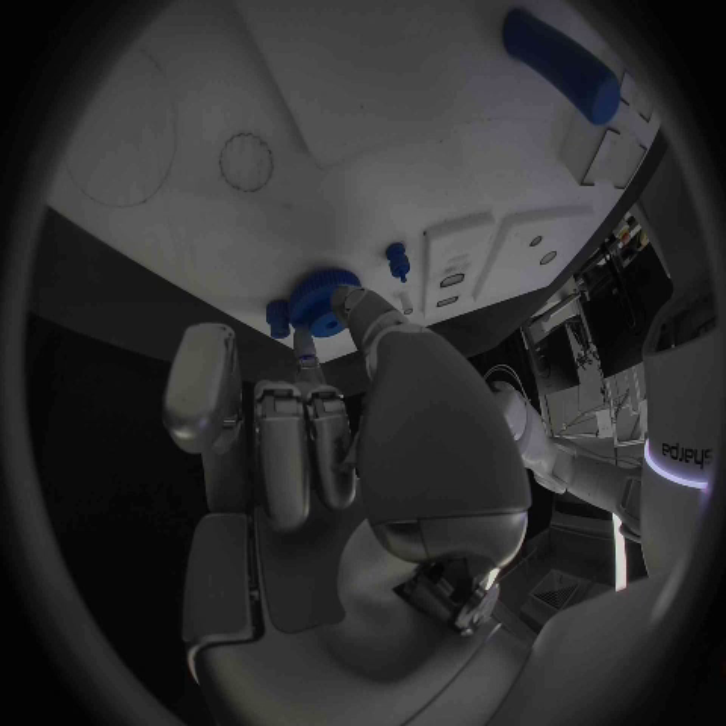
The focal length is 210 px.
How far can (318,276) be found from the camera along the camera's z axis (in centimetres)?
13.3

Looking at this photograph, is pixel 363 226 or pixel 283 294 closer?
pixel 363 226

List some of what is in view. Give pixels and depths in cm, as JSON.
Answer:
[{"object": "blue disc", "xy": [318, 297], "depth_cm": 13.8}]

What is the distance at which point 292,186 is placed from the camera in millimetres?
78

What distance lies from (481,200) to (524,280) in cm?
15.5

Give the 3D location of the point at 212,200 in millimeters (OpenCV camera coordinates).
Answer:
(-67, -60, 68)

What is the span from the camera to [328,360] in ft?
1.046

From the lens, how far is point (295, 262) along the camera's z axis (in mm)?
123

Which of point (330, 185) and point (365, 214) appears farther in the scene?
point (365, 214)

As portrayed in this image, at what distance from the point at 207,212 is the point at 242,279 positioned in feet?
0.162

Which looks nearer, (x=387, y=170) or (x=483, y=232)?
(x=387, y=170)

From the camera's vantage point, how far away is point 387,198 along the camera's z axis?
96mm

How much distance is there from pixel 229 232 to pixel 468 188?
13.6cm

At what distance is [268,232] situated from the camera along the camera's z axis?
3.78 inches

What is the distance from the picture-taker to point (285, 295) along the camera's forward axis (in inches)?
5.89

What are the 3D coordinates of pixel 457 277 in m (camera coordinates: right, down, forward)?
(0.090, -0.061, 0.164)

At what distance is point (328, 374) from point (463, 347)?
336mm

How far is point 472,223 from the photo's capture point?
111mm
